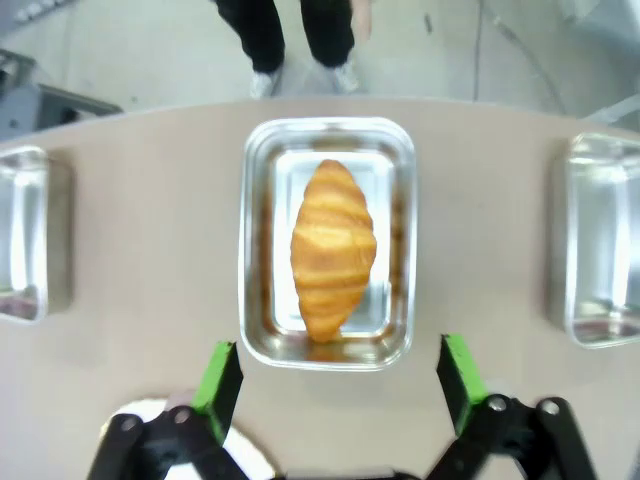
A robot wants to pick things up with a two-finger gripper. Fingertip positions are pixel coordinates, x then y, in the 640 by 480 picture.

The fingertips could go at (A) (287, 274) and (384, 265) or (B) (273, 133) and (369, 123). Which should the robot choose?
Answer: A

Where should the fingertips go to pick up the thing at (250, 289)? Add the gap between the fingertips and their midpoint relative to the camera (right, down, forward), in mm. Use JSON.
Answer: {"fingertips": [[280, 242], [388, 243]], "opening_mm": 88, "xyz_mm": [11, -3, 292]}

